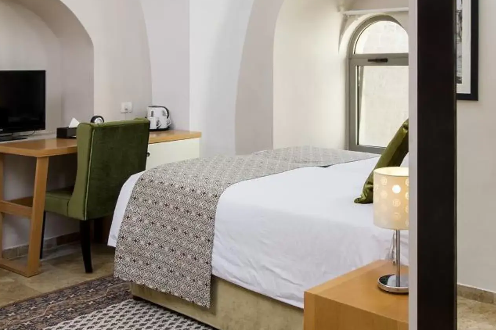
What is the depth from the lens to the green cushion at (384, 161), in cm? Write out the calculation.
Edge pixels: (408, 120), (358, 203)
Physical size parallel to the image plane: about 41.9 cm
Size in pixels = sqrt((408 - 358)^2 + (203 - 120)^2) = 97 px
Focal length: about 660 px
Distance from the camera = focal length * physical size / size in pixels = 660 * 41.9 / 97 = 285.1 cm
